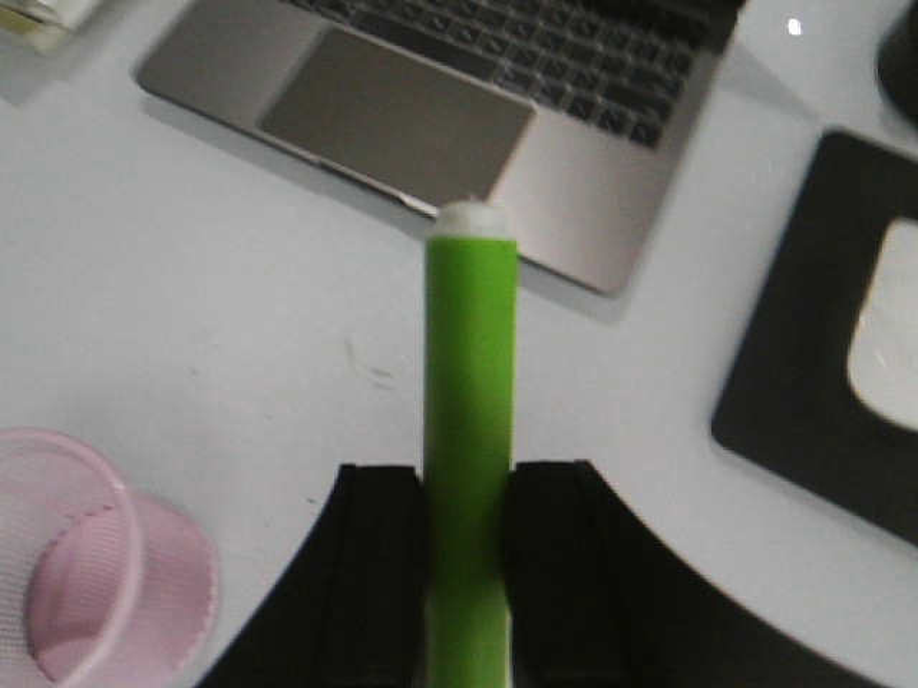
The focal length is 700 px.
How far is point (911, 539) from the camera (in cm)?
32.1
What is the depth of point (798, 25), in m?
0.454
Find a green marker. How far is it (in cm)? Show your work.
Position in the image: (469, 294)
Edge pixels: (425, 444), (509, 445)
Span in the image = √((509 - 425)² + (445 - 444)²) = 84 px
True span ≈ 1.3 cm
Distance = focal length × true span / span in the image = 700 × 1.3 / 84 = 10.8 cm
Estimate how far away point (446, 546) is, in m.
0.110
